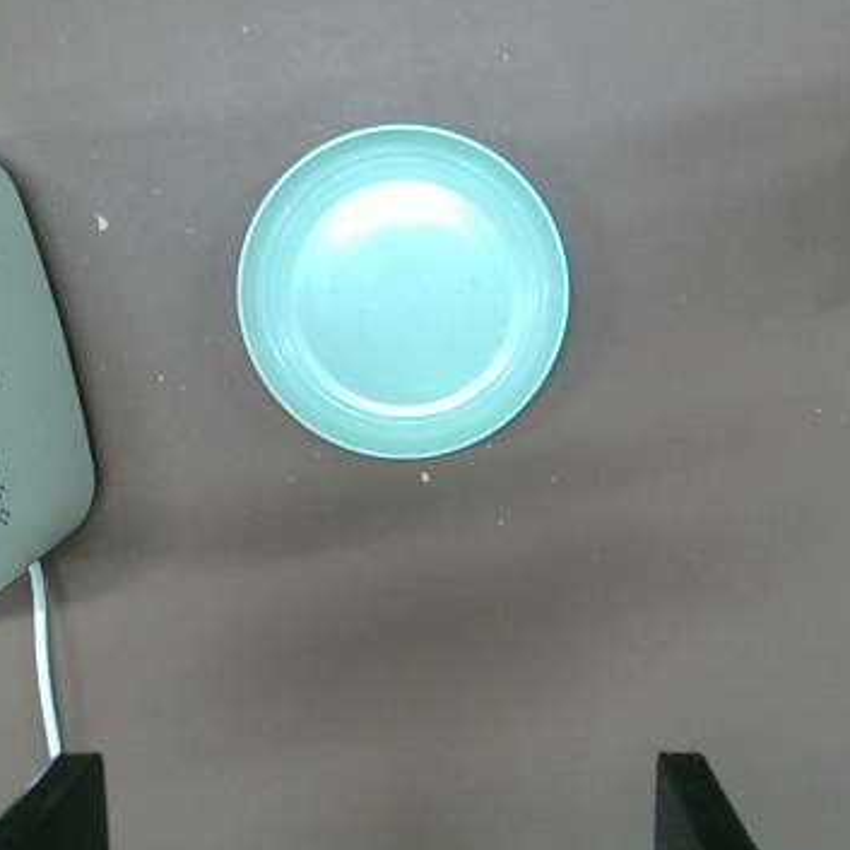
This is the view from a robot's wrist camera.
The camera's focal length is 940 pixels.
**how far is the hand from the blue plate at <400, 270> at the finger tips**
about 437 millimeters

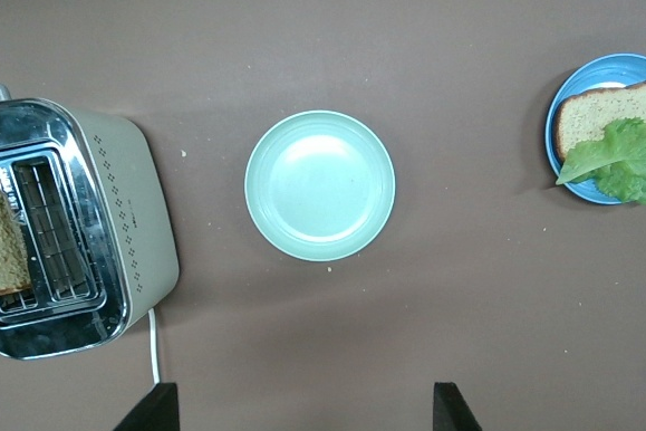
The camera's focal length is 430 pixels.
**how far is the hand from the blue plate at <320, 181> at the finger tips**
about 442 millimeters

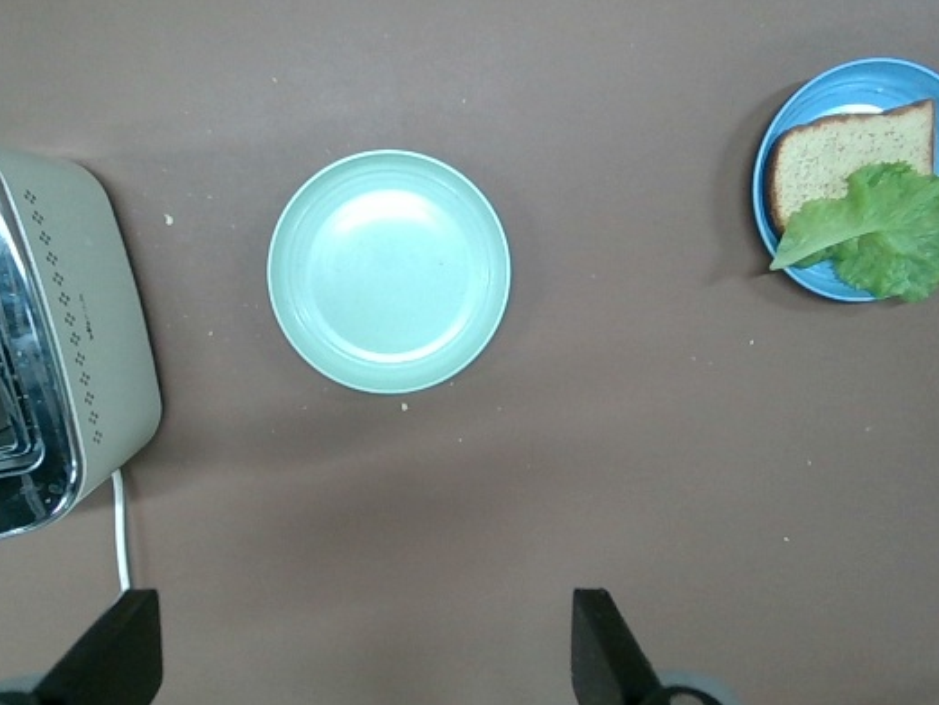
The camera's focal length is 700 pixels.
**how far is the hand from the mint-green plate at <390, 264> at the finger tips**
about 442 millimeters

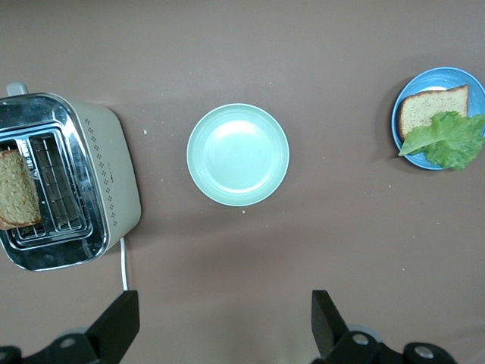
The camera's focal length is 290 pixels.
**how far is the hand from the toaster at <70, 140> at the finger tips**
about 352 millimeters

